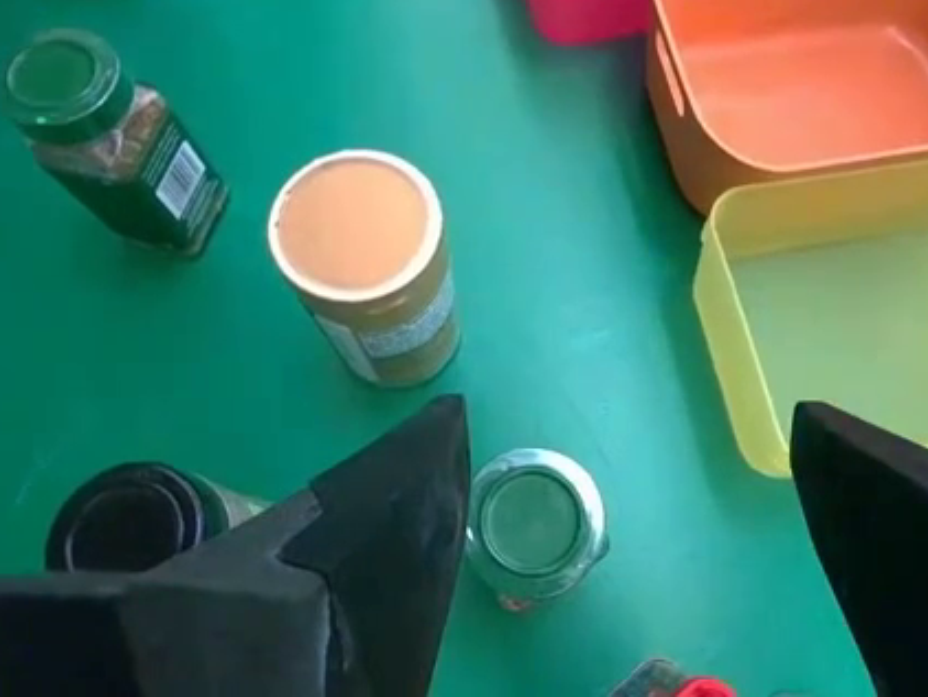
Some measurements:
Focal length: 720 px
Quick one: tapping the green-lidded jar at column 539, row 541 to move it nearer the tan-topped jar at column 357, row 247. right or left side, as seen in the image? right
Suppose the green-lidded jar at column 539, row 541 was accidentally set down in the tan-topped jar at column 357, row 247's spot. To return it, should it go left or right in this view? right
